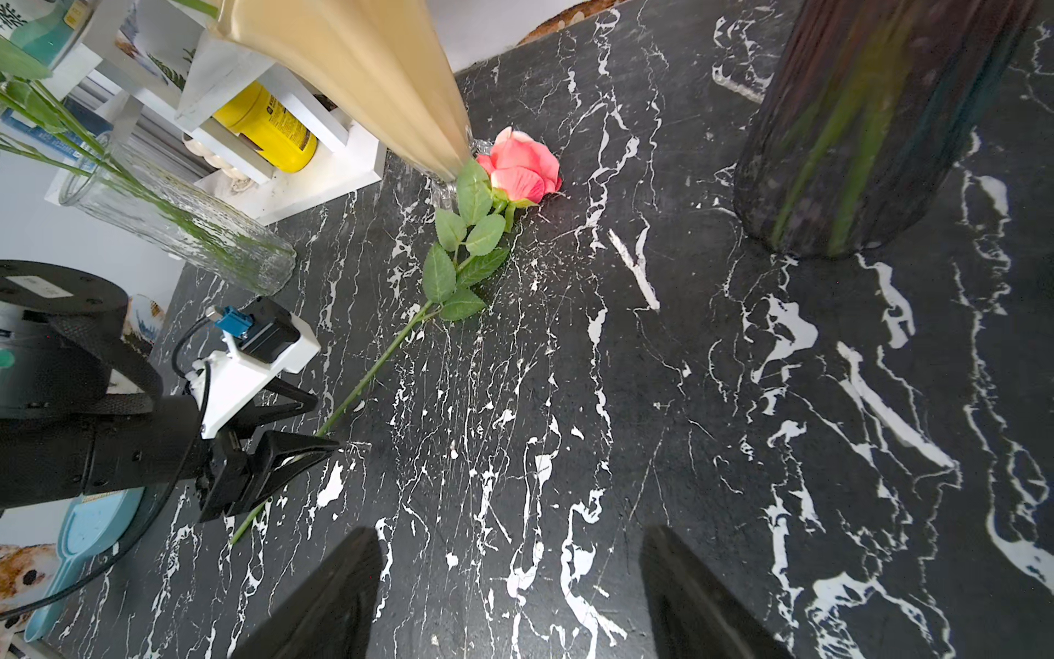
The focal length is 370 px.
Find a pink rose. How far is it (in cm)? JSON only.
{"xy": [521, 166], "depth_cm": 32.5}
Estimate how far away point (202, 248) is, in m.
0.432
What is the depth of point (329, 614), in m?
0.077
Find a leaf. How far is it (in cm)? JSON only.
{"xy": [441, 275], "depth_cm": 35.6}
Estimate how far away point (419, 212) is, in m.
0.431
